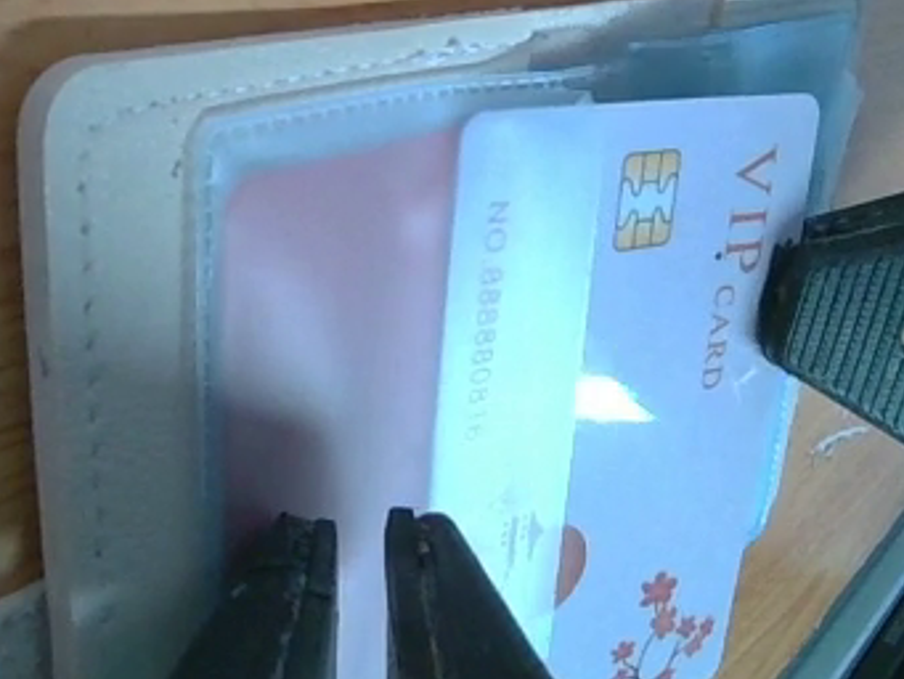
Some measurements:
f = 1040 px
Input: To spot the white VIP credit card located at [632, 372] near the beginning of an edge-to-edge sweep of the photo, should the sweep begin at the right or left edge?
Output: right
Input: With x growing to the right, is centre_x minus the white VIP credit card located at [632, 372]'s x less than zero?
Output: yes
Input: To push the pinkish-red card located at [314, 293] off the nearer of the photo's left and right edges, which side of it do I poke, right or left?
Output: right
